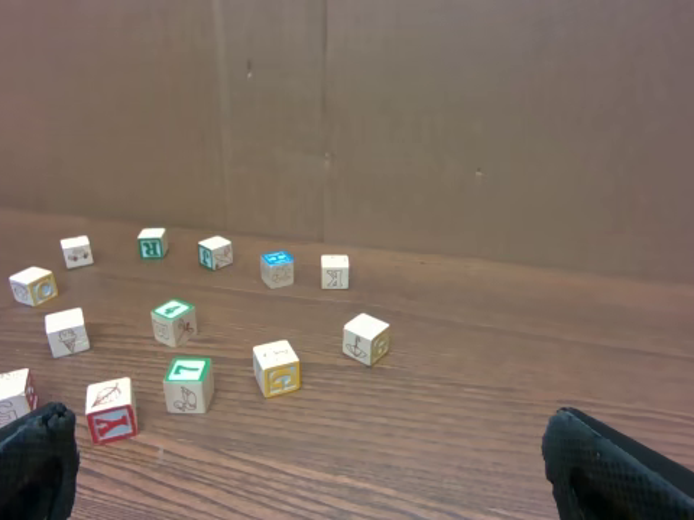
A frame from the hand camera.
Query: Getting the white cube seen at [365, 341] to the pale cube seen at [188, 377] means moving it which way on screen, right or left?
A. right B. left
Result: B. left
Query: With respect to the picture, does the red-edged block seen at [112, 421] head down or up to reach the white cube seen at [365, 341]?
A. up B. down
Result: A. up
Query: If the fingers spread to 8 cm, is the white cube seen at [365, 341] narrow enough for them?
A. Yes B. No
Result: A. Yes
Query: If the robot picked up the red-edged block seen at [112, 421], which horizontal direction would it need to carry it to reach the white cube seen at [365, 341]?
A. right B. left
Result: A. right
